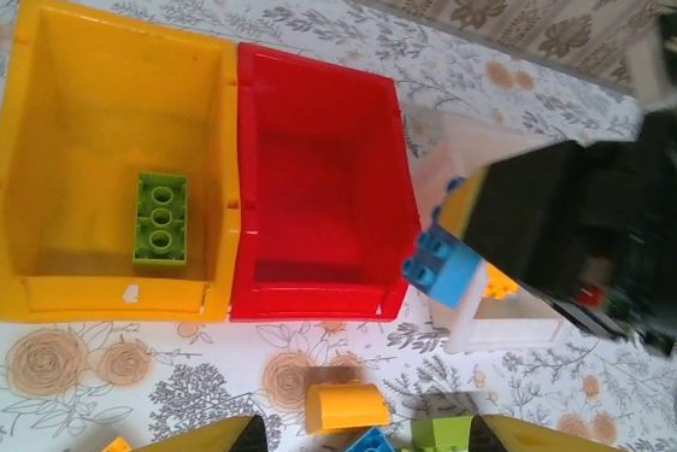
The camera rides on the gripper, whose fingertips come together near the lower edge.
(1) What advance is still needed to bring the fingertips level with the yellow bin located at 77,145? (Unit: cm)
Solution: 25.3 centimetres
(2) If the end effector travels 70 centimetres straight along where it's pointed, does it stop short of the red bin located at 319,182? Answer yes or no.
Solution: no
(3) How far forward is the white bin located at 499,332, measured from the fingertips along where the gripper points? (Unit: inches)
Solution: 9.3 inches
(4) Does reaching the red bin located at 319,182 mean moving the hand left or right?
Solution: left
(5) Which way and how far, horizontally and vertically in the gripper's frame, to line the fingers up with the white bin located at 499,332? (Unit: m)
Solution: 0.106 metres right, 0.134 metres down
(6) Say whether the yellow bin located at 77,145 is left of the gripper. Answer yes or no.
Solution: yes
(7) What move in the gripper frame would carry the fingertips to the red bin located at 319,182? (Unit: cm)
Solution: 3.6 centimetres left, 3.6 centimetres down, 31.2 centimetres forward
